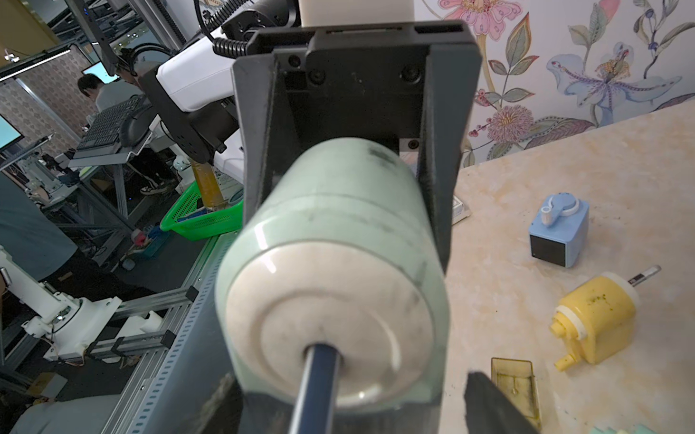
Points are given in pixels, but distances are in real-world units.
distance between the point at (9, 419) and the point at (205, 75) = 40 inches
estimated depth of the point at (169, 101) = 14 inches
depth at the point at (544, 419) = 14 inches
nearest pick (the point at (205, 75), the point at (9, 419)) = The point at (205, 75)
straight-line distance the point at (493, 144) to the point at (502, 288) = 15 inches
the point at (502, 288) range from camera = 19 inches
